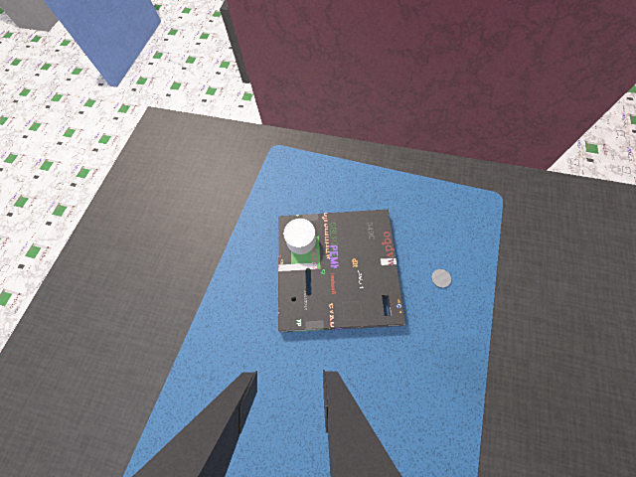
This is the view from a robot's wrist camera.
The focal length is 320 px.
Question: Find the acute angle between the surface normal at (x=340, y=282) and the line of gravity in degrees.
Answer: Around 0 degrees

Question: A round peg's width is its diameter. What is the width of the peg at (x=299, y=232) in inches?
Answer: Around 1.3 in

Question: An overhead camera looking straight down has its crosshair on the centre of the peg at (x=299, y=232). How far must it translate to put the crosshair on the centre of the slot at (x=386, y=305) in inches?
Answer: Around 4.5 in

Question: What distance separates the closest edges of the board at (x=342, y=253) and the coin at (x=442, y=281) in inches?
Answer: Around 1.5 in

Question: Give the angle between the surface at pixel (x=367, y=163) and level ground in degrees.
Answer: Around 4 degrees

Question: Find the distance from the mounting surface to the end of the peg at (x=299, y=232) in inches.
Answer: Around 0.8 in

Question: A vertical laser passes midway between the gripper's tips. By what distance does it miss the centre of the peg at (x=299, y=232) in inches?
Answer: Around 5.6 in

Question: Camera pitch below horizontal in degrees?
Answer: Around 66 degrees

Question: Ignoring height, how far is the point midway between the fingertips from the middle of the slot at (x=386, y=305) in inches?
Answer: Around 3.9 in

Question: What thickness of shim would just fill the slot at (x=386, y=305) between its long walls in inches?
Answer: Around 0.3 in

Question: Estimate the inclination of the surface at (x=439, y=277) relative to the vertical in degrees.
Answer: Around 90 degrees

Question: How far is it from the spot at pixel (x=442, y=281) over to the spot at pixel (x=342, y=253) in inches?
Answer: Around 4.4 in

